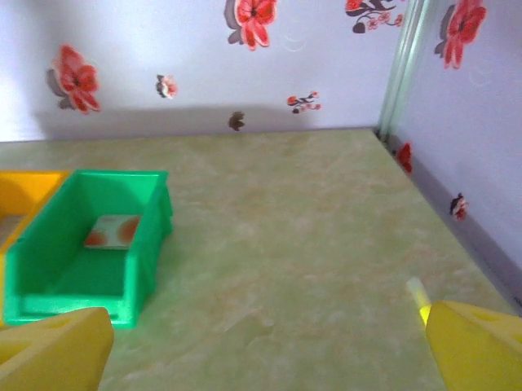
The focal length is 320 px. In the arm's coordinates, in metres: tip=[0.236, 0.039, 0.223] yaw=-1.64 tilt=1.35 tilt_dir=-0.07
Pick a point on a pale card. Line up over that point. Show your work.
Pale card: at (112, 231)
Going straight down, the gripper lands: below the picture
Offset right in the picture ≈ -0.195 m
Offset up in the picture ≈ 0.242 m
Picture right, in the arm's axes = (cos(yaw), sin(yaw)) = (cos(-1.64), sin(-1.64)) = (-0.069, -0.998)
Picture up, in the arm's axes = (-sin(yaw), cos(yaw)) = (0.998, -0.069)
Move = offset right × picture right + offset up × picture up = -0.195 × (-0.069, -0.998) + 0.242 × (0.998, -0.069) = (0.255, 0.178) m
New position = tip + move = (0.236, 0.039) + (0.255, 0.178) = (0.491, 0.217) m
Length of the move = √(0.255² + 0.178²) = 0.311 m
Lined up before moving (within 0.02 m)? 0.311 ≥ 0.02, so no
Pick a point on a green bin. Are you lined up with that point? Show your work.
Green bin: at (147, 236)
Going straight down, the gripper lands: below the picture
Offset right in the picture ≈ -0.119 m
Offset up in the picture ≈ 0.178 m
Picture right, in the arm's axes = (cos(yaw), sin(yaw)) = (cos(-1.64), sin(-1.64)) = (-0.069, -0.998)
Picture up, in the arm's axes = (-sin(yaw), cos(yaw)) = (0.998, -0.069)
Move = offset right × picture right + offset up × picture up = -0.119 × (-0.069, -0.998) + 0.178 × (0.998, -0.069) = (0.186, 0.106) m
New position = tip + move = (0.236, 0.039) + (0.186, 0.106) = (0.422, 0.145) m
Length of the move = √(0.186² + 0.106²) = 0.214 m
Lined up (within 0.02 m)? 0.214 ≥ 0.02, so no
